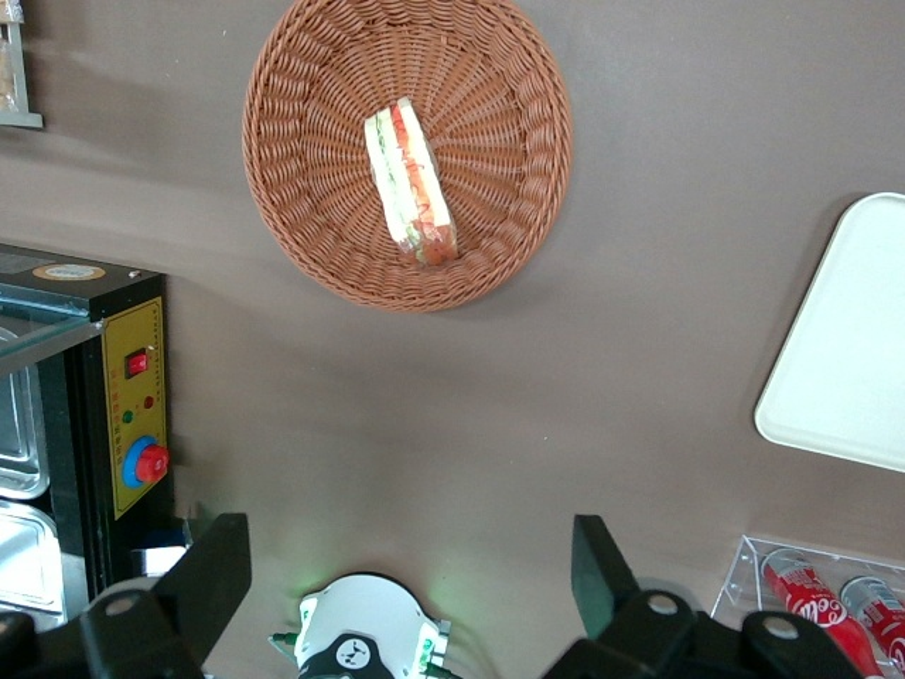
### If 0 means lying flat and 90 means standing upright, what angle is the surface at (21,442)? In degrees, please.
8

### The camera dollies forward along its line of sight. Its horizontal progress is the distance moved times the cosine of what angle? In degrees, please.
70

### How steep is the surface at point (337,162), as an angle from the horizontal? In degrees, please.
3

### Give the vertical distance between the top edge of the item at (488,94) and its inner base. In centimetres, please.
5

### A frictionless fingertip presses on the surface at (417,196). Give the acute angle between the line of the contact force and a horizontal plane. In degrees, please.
45

